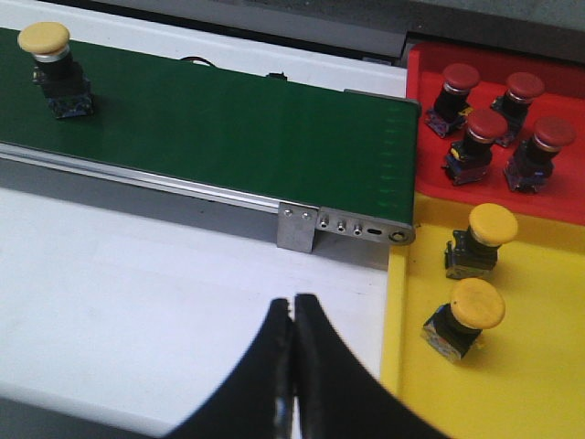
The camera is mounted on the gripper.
[request] Would turning the camera left reduce the error in centring the red button at (462,77)?
[reply] No
[request] To push the yellow button at (478,306) off the farther of the photo's left and right edges, which side of it do I poke, left or right?
[reply] Right
[request] To back away from the yellow button at (478,306), should the gripper move toward the left or right side of the image?
[reply] Left
[request] A horizontal line sweeps up the photo from the bottom edge. Which of the yellow button at (478,306) or the red button at (462,77) does it touch first?
[reply] The yellow button
[request] If the image centre were the origin and the x-axis pointed left, would the yellow tray at (516,388)'s x value be positive or negative?
[reply] Negative
[request] Suppose the right side of the image were blacked out. Would the part of the yellow tray at (516,388) be hidden?
[reply] Yes
